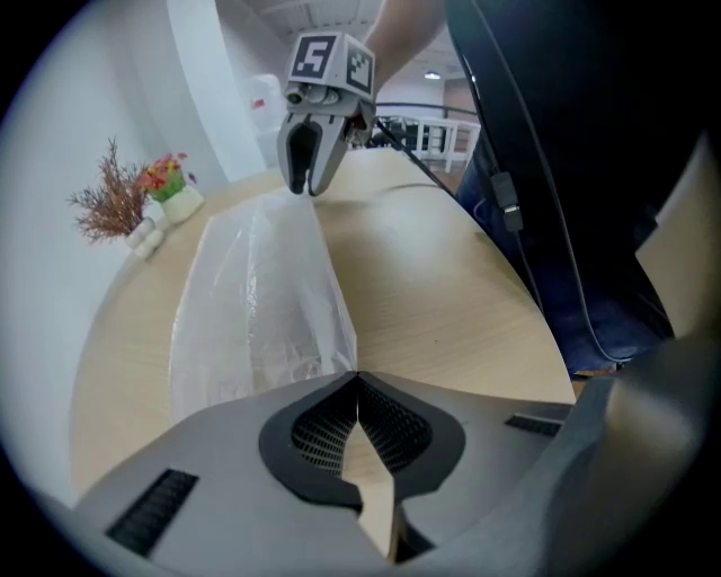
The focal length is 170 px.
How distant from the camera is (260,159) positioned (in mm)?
1006

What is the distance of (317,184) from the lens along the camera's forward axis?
0.182m

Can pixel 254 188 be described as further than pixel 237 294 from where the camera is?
Yes

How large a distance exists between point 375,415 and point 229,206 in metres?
0.427

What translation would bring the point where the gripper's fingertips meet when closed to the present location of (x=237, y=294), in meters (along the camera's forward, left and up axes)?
(0.041, 0.131, 0.045)

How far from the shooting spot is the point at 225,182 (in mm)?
693

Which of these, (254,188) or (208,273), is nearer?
(208,273)

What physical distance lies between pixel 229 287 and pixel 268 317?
65 mm

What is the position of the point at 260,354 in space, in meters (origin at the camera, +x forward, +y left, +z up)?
(0.126, 0.082, -0.058)

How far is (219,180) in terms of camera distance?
674 millimetres

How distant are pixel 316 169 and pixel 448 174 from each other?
98.97 inches

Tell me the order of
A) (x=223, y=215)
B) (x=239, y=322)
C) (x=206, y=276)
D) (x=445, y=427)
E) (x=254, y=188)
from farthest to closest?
(x=254, y=188) > (x=223, y=215) > (x=206, y=276) > (x=239, y=322) > (x=445, y=427)

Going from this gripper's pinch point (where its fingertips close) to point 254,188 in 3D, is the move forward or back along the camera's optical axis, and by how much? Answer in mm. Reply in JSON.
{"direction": "forward", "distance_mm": 210}

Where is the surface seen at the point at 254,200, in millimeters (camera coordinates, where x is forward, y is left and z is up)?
(281, 204, 169)

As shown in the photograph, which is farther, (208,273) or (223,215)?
(223,215)

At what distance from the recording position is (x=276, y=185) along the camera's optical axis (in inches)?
11.99

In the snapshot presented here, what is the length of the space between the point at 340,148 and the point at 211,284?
0.218 meters

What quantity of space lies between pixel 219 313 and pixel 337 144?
224mm

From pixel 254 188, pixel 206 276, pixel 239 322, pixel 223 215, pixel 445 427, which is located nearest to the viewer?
pixel 445 427

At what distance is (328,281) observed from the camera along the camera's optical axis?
0.160m

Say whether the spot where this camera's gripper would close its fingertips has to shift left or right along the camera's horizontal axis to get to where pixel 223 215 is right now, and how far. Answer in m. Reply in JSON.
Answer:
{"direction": "left", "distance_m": 0.276}

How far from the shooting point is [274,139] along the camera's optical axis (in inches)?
40.17

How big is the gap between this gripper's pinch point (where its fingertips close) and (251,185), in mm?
464

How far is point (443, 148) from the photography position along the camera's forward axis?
6.594 ft

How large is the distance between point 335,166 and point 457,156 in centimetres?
304.5

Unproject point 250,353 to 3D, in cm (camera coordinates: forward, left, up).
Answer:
(12.7, 9.3, -5.8)

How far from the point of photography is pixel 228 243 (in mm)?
199
